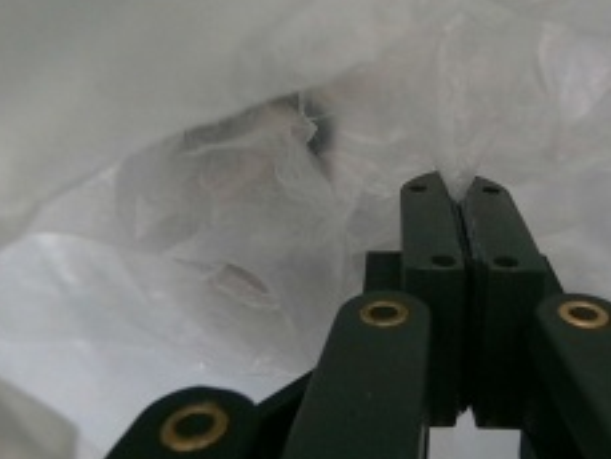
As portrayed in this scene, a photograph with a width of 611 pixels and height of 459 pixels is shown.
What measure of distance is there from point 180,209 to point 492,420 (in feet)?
0.424

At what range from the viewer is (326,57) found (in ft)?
0.594

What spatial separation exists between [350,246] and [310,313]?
0.85 inches

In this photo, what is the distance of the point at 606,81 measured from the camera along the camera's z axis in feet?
0.556

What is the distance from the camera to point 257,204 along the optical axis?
6.94 inches

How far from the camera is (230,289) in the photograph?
0.176 metres

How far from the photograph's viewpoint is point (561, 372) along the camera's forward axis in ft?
0.199

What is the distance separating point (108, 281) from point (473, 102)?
12.6cm

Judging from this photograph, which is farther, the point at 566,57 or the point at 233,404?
the point at 566,57

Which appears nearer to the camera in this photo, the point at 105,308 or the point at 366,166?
the point at 366,166

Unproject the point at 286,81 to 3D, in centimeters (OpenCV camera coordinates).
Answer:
(-0.5, -4.7, 18.5)

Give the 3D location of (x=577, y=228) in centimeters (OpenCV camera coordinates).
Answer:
(8.0, 0.0, 16.1)

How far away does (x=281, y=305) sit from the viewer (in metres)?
0.169

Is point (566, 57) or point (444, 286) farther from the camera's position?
point (566, 57)

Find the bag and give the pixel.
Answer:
(236, 81)

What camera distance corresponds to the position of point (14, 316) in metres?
0.201

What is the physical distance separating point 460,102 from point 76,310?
0.135 m

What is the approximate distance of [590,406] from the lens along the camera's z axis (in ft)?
0.178
